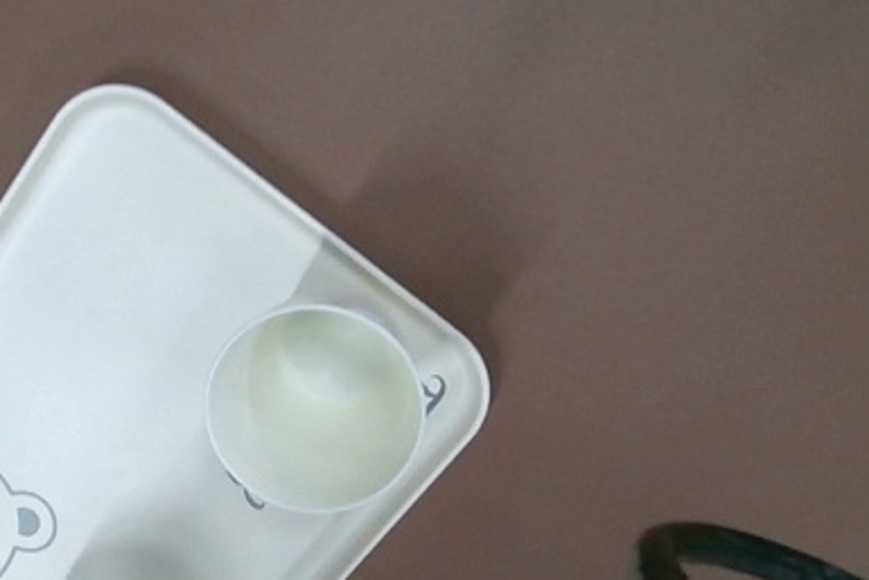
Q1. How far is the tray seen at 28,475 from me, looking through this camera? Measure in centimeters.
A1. 41.3 centimeters or so.

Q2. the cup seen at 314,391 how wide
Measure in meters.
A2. It measures about 0.082 meters.

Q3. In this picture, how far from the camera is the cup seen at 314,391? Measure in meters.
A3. 0.388 meters.

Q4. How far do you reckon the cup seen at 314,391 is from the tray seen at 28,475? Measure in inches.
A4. Around 5.7 inches, point to point.

